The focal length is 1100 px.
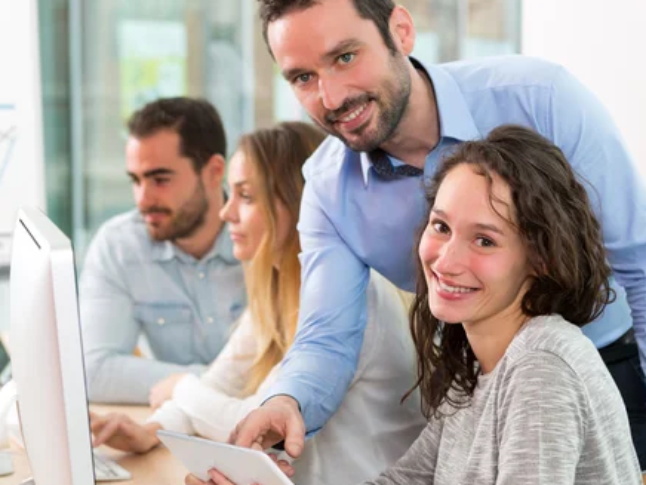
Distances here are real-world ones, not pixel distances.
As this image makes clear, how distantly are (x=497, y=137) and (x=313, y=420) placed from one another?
59 centimetres

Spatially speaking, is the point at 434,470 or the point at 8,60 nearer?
the point at 434,470

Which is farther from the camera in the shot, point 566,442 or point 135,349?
point 135,349

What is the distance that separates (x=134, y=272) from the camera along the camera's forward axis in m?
2.86

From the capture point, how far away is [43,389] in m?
1.07

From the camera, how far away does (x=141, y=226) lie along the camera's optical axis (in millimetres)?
2942

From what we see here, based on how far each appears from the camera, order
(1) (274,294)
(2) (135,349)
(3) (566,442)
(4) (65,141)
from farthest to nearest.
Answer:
(4) (65,141)
(2) (135,349)
(1) (274,294)
(3) (566,442)

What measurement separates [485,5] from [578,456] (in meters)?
3.58

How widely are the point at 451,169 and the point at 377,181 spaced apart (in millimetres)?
379

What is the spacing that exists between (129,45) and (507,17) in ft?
5.36

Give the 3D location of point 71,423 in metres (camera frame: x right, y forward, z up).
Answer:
(-0.23, 1.02, -0.17)

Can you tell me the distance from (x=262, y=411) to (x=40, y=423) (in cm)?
69

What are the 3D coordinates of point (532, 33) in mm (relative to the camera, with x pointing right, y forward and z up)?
(534, 2818, 532)

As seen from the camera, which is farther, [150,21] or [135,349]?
[150,21]

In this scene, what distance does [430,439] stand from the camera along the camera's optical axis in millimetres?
1698

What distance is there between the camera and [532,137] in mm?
1612

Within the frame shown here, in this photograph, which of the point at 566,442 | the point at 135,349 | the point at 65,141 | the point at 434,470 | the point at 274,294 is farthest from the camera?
the point at 65,141

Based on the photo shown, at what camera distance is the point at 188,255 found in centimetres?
294

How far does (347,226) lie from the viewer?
2.01 metres

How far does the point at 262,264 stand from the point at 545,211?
0.99 m

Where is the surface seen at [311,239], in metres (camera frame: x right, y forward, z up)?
(-0.02, 2.06, 0.01)

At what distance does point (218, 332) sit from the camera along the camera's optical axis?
291 centimetres

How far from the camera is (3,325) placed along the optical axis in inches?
183
